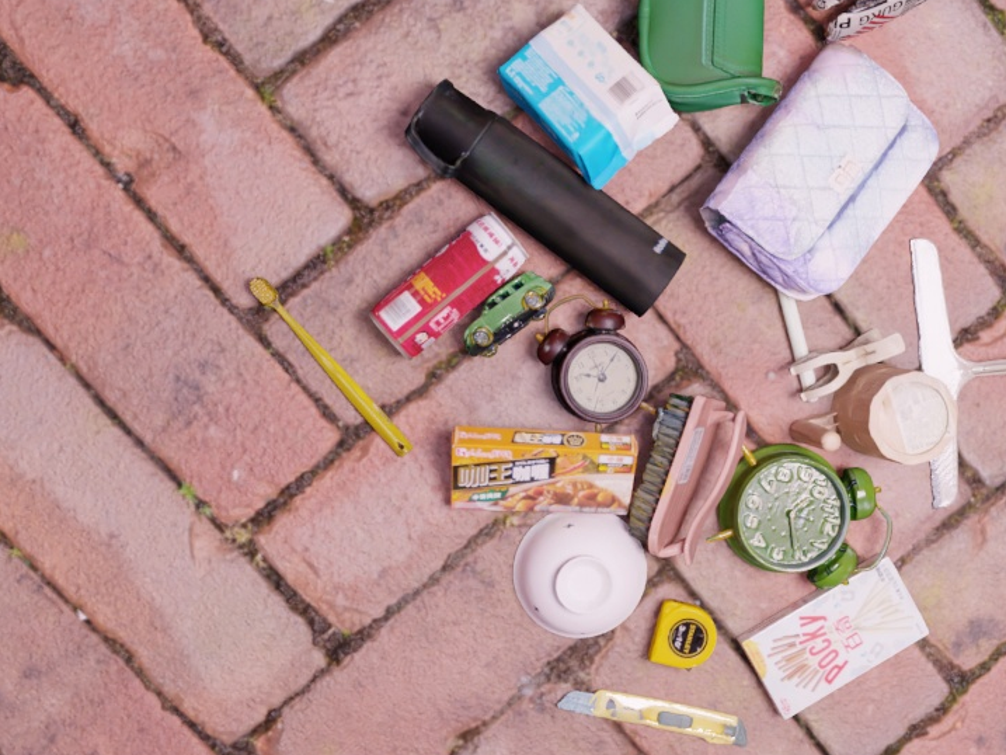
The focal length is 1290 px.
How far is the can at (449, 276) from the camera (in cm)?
106.8
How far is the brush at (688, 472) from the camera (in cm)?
110.6
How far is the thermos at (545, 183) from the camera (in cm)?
105.9
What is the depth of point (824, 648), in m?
1.16
